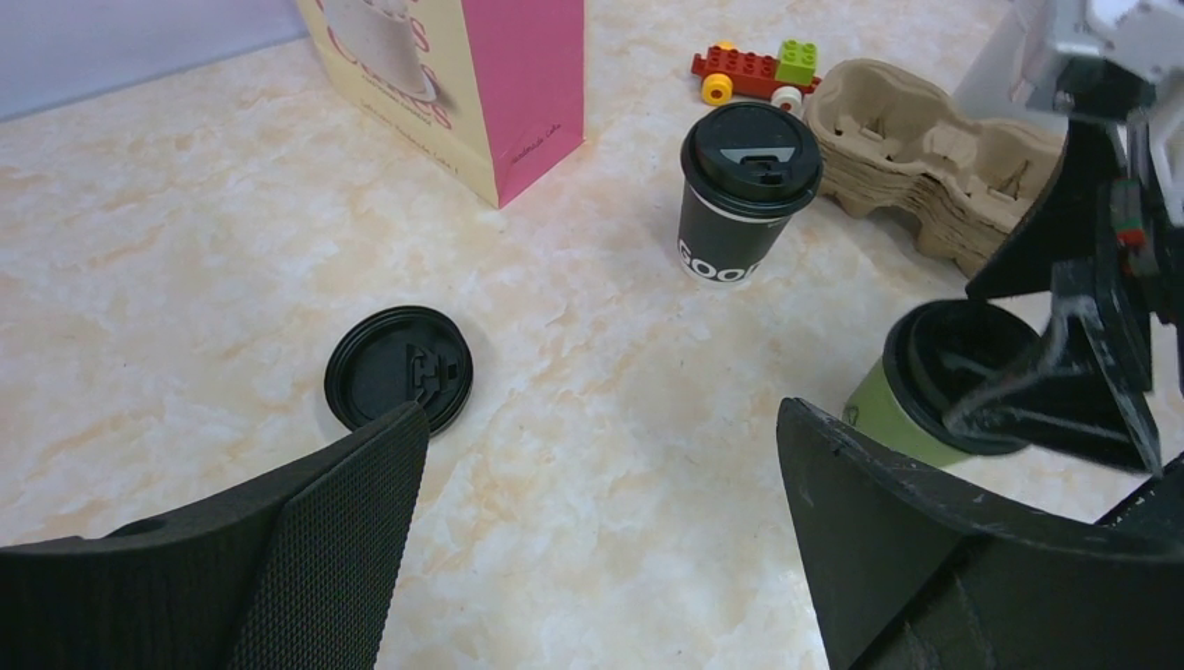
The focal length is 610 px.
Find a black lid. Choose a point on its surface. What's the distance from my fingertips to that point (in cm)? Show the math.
Where the fingertips would meet: pixel (601, 413), depth ~ 14.9 cm
Black lid: pixel (401, 359), depth ~ 40.0 cm
Ahead = object depth - fingertip depth = 40.0 - 14.9 = 25.1 cm
Right of the fingertips ~ -13.3 cm
Down from the fingertips ~ -0.3 cm
Straight-line distance = sqrt(ahead**2 + right**2 + down**2) = sqrt(25.1**2 + (-13.3)**2 + (-0.3)**2) = 28.4 cm
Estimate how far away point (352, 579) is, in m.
0.104
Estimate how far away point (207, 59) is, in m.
0.568
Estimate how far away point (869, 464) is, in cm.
10.0
